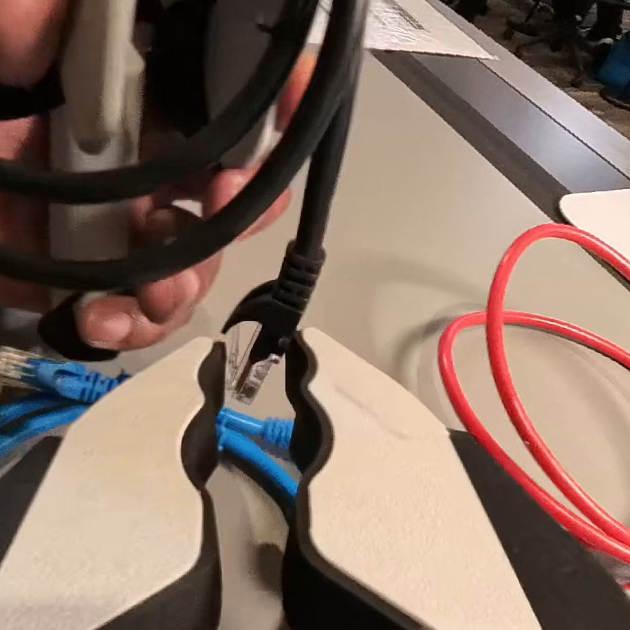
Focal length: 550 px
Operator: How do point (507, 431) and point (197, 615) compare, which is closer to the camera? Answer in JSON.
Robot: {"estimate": "point (197, 615)"}
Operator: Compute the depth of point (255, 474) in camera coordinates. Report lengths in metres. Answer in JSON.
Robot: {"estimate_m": 0.200}
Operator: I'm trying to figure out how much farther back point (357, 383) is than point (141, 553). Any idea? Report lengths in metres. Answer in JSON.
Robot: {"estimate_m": 0.040}
